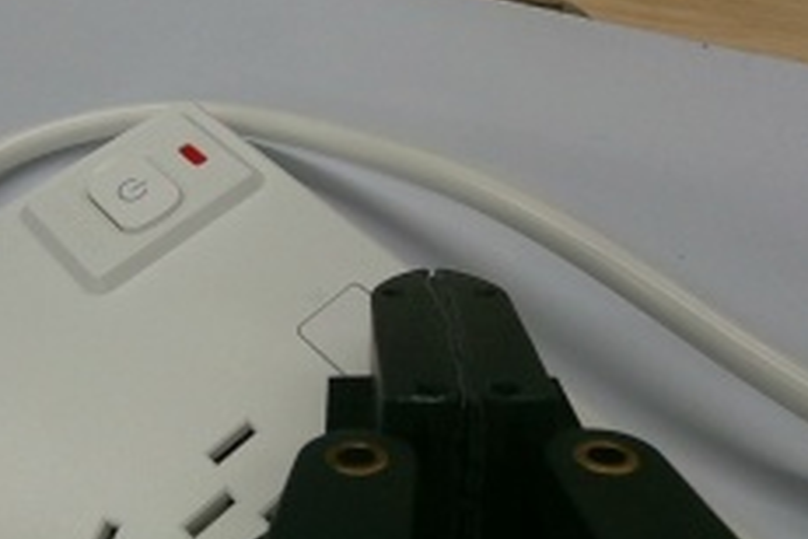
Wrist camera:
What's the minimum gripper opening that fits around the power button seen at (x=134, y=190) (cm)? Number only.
1.2
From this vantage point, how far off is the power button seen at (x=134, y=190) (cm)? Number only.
14.1
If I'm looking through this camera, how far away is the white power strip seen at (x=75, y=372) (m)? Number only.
0.122
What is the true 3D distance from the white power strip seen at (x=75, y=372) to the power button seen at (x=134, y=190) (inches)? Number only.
1.5
